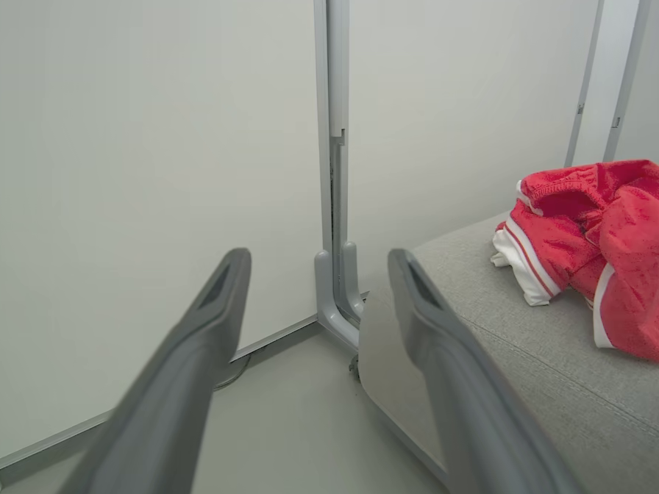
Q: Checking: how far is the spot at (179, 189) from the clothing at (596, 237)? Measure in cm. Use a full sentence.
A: The vector from the spot at (179, 189) to the clothing at (596, 237) has a length of 57.5 centimetres.
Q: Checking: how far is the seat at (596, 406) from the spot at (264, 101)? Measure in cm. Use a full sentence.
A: The vector from the seat at (596, 406) to the spot at (264, 101) has a length of 61.0 centimetres.
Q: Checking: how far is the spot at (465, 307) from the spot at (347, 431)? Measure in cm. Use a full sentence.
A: The vector from the spot at (465, 307) to the spot at (347, 431) has a length of 38.8 centimetres.
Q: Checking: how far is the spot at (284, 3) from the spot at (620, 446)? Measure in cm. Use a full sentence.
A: The vector from the spot at (284, 3) to the spot at (620, 446) has a length of 71.6 centimetres.
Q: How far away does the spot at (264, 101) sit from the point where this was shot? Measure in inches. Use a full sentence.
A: The distance from the camera to the spot at (264, 101) is 24.4 inches.
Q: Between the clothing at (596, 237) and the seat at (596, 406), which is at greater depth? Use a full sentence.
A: Comparing how far the clothing at (596, 237) and the seat at (596, 406) are from the camera, the farther is the clothing.
